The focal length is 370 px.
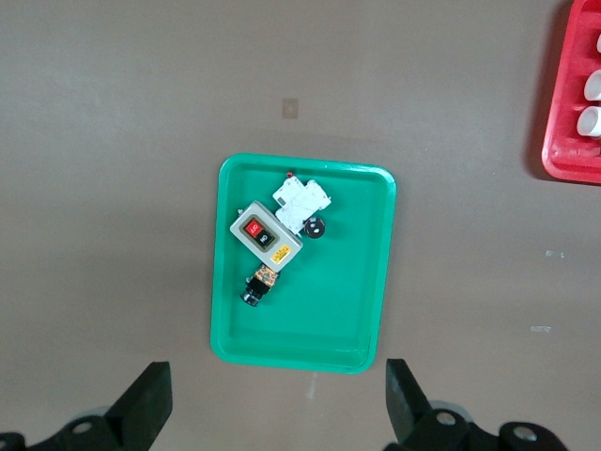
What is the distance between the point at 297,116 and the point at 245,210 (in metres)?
0.16

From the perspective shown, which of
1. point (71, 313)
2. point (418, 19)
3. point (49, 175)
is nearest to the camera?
point (418, 19)

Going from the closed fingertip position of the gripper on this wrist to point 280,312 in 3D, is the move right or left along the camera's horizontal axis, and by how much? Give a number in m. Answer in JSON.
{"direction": "left", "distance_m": 0.028}

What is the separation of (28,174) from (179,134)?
0.25 metres

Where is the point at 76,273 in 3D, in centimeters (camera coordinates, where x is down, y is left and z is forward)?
(7.3, 37.5, 59.6)

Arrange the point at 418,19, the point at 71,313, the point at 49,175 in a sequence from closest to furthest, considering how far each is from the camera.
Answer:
the point at 418,19 → the point at 49,175 → the point at 71,313

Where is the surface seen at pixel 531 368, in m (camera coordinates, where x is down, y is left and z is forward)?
(0.234, -0.384, 0.606)

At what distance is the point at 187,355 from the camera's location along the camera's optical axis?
615 mm

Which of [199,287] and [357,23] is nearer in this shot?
[357,23]

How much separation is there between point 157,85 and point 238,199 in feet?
0.69

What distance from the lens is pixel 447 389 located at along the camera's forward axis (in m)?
0.61

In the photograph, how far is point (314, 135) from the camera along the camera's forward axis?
553 mm

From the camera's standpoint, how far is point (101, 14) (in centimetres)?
53.2

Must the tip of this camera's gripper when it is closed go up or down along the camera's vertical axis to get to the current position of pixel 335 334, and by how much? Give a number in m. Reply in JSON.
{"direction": "down", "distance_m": 0.110}

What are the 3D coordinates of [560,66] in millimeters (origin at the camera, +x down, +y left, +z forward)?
(-234, -368, 518)

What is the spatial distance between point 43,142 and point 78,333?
31.7 centimetres

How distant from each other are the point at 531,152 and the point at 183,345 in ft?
2.09

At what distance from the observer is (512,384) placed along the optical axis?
2.005 feet

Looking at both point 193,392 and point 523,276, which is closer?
point 523,276

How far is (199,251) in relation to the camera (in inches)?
23.06

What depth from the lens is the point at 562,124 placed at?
540 mm

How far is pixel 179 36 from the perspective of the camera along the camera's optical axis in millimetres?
534

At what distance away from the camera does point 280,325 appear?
0.60 metres

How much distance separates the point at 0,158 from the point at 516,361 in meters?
0.90

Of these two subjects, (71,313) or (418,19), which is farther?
(71,313)

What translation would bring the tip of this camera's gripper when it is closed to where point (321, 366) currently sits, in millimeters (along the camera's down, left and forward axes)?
(159, -40, 421)

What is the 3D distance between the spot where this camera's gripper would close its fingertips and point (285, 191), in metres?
0.39
